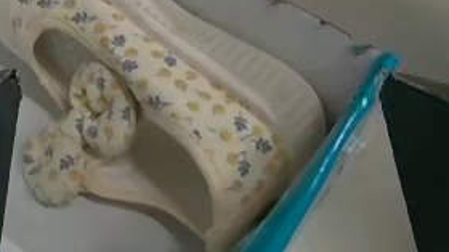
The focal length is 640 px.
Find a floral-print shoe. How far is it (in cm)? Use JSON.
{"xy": [188, 124], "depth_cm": 22.2}
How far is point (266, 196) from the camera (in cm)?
22.4
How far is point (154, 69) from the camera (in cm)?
23.4
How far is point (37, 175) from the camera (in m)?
0.256
